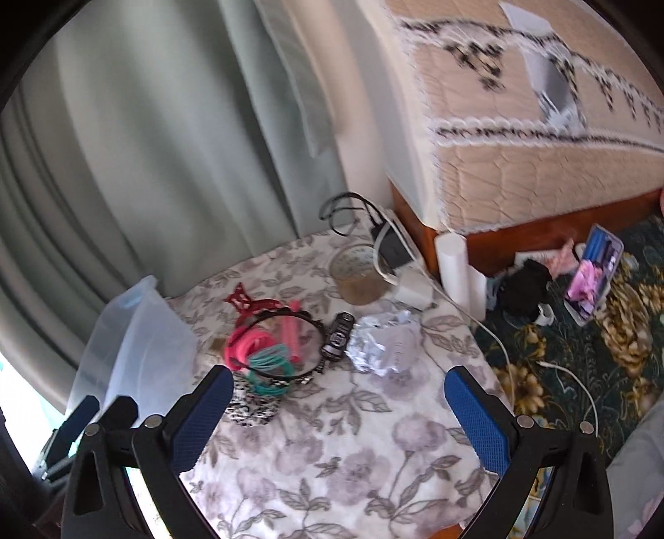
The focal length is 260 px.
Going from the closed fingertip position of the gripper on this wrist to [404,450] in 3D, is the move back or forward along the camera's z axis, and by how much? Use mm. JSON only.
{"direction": "forward", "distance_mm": 103}

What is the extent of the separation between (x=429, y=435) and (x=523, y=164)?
14.08 inches

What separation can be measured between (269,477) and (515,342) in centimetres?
40.6

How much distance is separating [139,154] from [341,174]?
40.6 cm

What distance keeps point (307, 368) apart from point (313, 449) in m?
0.116

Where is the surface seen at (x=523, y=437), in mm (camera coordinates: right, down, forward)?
(58, 45, 53)

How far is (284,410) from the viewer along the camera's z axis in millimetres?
309

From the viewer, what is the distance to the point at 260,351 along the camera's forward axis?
1.082 feet

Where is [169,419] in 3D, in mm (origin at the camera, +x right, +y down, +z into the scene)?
(-56, 43, 64)

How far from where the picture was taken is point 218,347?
38.8 cm

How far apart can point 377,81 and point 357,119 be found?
0.148 metres

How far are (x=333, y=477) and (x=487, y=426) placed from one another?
0.241 meters

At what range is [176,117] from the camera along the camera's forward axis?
0.290m

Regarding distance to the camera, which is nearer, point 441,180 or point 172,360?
point 441,180

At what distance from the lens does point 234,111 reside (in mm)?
309

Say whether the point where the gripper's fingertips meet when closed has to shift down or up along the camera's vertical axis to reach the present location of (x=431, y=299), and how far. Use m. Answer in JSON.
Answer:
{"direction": "up", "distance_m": 0.025}

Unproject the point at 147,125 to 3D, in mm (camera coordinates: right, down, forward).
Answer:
(-335, -295, 285)

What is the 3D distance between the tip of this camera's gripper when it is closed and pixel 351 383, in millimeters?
199

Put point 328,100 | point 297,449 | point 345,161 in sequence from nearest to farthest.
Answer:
point 297,449
point 328,100
point 345,161

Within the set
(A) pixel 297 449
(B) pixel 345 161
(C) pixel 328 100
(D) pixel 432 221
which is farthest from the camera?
(B) pixel 345 161

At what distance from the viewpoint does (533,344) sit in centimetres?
31.4

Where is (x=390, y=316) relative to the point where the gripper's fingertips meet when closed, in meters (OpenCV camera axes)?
(0.066, -0.006, 0.180)

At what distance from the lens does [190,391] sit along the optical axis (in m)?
0.375

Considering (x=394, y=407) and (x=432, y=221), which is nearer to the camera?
(x=394, y=407)

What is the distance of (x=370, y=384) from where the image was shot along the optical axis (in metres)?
0.301

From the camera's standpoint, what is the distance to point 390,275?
357 millimetres

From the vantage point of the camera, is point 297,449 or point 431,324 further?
point 431,324
